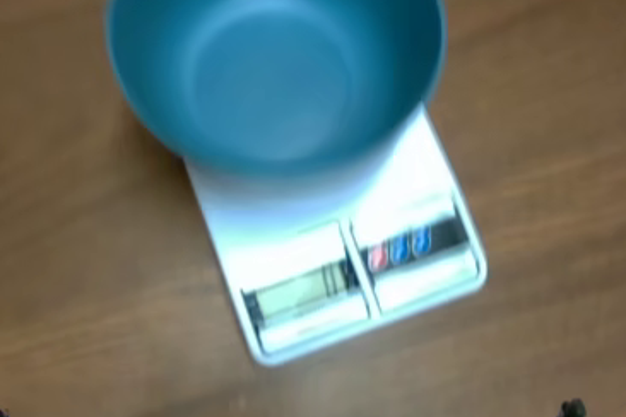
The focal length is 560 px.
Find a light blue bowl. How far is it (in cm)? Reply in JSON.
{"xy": [277, 31], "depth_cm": 33.9}
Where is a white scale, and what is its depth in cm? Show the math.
Pixel: (349, 252)
Edge pixels: (223, 269), (459, 189)
Apparent span = sqrt((459 - 223)^2 + (269 - 189)^2) = 249 px
Real span: about 15.2 cm
Depth = focal length * real span / apparent span = 560 * 15.2 / 249 = 34.2 cm
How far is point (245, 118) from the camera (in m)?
0.33
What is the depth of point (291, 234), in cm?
33.0
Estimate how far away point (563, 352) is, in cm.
34.3
